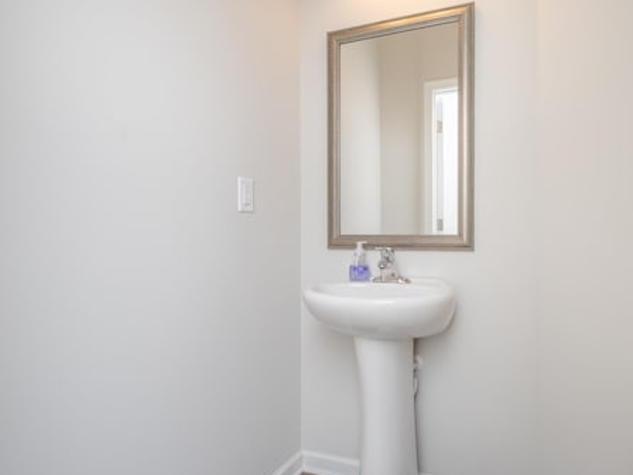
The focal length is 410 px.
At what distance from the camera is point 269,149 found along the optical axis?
4.94ft

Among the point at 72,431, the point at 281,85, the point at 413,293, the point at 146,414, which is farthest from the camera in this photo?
the point at 281,85

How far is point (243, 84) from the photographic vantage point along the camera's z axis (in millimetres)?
1371

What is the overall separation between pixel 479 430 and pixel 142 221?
1.32 metres

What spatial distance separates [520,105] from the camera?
4.42 ft

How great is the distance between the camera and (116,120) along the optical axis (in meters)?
0.94

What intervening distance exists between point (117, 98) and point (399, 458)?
130 cm

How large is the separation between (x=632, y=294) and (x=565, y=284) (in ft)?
0.68

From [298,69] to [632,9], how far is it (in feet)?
3.74

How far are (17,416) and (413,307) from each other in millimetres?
891

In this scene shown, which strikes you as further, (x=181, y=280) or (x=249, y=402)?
(x=249, y=402)

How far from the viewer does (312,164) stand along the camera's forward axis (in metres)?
1.70

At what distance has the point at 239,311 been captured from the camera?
1362 millimetres

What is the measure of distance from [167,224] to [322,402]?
104 centimetres

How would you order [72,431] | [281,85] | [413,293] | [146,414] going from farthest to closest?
[281,85], [413,293], [146,414], [72,431]

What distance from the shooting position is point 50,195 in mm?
812

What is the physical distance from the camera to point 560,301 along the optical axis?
3.98 feet

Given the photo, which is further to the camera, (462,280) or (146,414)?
(462,280)

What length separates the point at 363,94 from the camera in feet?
5.34

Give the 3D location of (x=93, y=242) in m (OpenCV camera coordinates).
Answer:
(-0.48, 0.01, 0.90)

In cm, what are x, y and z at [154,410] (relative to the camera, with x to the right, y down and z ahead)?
(-41, 44, 105)

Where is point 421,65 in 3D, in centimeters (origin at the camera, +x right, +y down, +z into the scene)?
(40, -65, 151)
